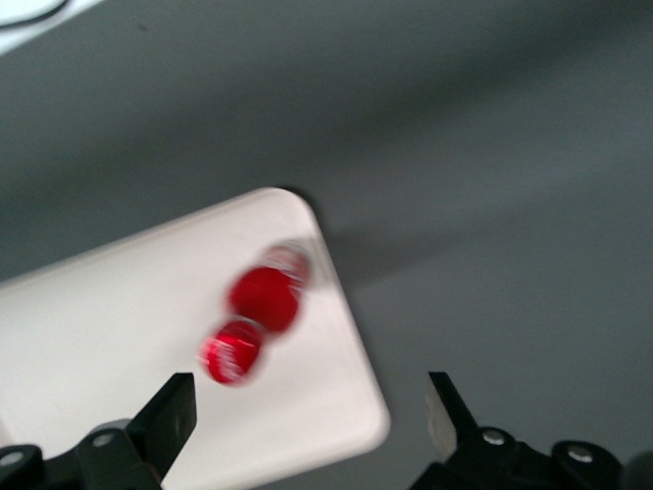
The vector from the bottle at 253,320 to the tray at 103,338 has a length of 8.7 inches.
As for point 600,36 and the bottle at 253,320, the farther away is point 600,36.
A straight line from point 586,404 to point 341,456 would be 9.9 inches long.
From the lens, point 586,404 is about 15.3 inches away.
The segment joining point 0,137 and point 535,225 has a length of 18.7 inches.
Point 459,176 lies at a distance from point 600,36 of about 6.4 inches.
The estimated depth of the tray at 103,338 from the camera is 14.4 inches.
